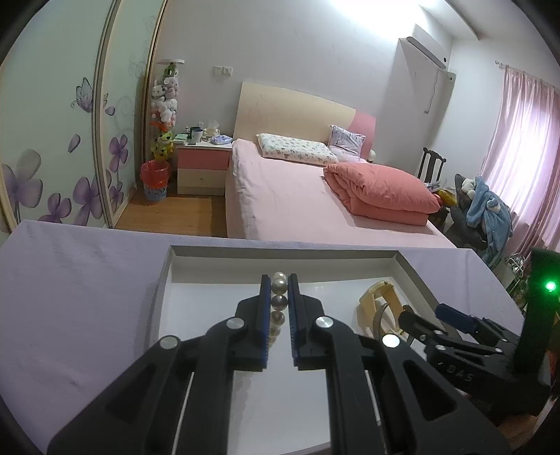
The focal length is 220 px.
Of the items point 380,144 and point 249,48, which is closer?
point 249,48

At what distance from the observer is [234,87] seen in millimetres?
1602

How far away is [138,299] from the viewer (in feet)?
0.583

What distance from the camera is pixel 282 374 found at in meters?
0.156

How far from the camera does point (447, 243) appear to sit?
1.151 meters

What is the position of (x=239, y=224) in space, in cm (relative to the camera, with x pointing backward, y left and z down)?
(-100.4, 19.0, -1.3)

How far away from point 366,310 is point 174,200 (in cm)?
175.7

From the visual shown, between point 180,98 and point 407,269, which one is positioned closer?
point 407,269

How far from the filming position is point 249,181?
1189 mm

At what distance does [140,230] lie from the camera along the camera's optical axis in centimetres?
126.4

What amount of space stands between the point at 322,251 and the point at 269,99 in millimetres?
1845

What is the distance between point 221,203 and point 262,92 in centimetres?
105.6

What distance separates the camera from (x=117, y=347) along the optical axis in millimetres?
130

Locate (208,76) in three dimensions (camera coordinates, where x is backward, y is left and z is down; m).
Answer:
(-1.478, 0.624, -1.318)

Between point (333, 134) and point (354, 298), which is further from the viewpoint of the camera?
point (333, 134)

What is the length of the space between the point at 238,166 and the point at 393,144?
2.003 m

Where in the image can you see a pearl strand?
[279,301]

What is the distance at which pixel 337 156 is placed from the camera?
6.030 feet
